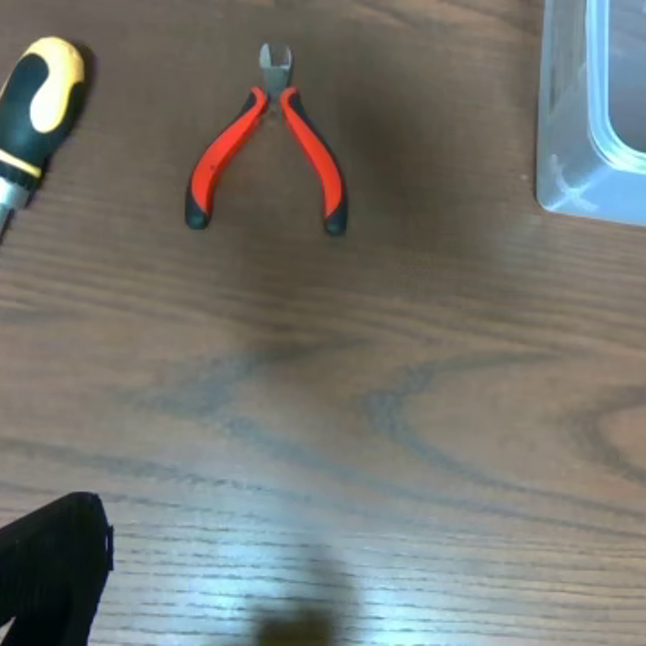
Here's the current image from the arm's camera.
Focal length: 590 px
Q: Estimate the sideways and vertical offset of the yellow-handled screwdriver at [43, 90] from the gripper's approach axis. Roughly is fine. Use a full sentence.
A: The gripper should go 16 cm to the left and 5 cm up.
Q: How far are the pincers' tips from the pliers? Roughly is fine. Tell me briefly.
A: Straight-line range from the fingertips to the pliers: 28 cm.
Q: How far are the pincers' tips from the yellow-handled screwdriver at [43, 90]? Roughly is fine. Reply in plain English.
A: Straight-line range from the fingertips to the yellow-handled screwdriver: 28 cm.
